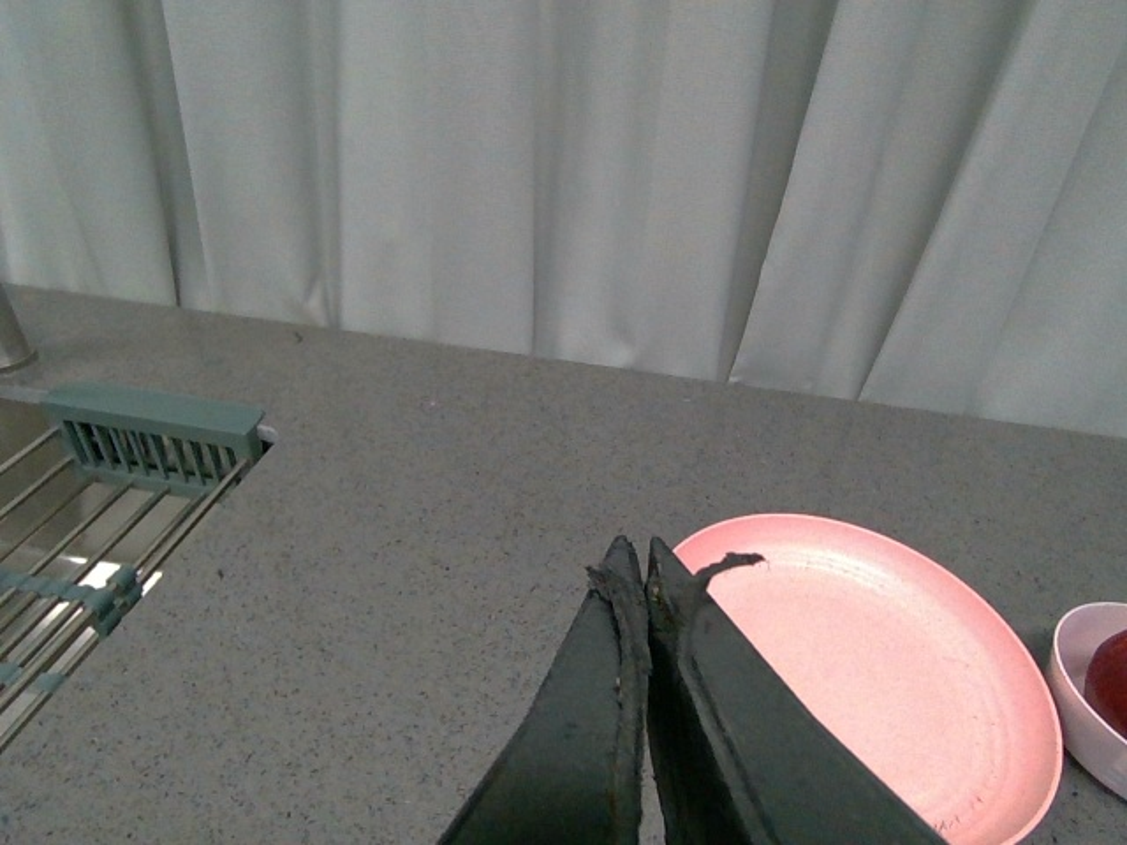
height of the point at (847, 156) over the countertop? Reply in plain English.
It's 22.8 cm up.

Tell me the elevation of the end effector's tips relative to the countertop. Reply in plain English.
The tips are 27.6 cm up.

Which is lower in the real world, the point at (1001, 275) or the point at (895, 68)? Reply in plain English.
It's the point at (1001, 275).

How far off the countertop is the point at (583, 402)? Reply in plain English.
Its height is 0.0 cm.

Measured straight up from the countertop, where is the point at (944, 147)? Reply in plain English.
Its height is 23.7 cm.

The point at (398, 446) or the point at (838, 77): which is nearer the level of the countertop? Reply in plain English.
The point at (398, 446) is lower.

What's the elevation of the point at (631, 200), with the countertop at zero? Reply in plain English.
It's 17.1 cm up.

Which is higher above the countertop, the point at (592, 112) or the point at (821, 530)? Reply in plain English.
The point at (592, 112) is higher.

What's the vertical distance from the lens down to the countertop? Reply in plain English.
The camera is at 34.8 cm.

